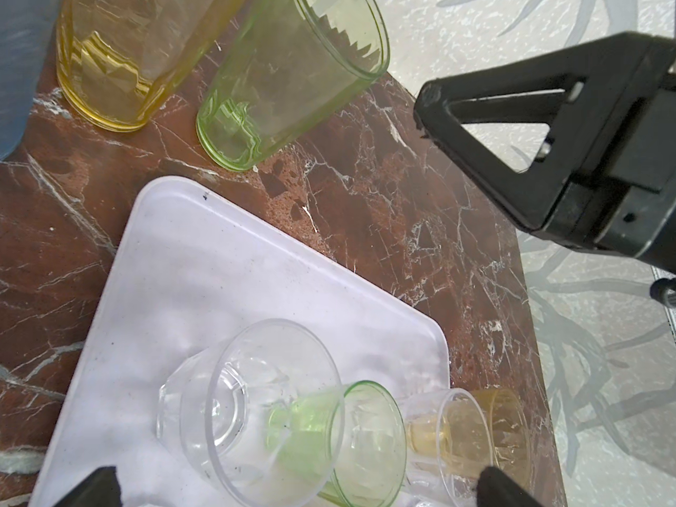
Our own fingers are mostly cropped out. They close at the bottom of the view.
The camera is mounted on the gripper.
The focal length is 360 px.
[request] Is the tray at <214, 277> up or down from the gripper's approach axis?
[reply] down
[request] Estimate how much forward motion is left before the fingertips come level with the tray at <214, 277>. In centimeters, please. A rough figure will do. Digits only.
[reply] 18
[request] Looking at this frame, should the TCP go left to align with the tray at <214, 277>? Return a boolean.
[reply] true
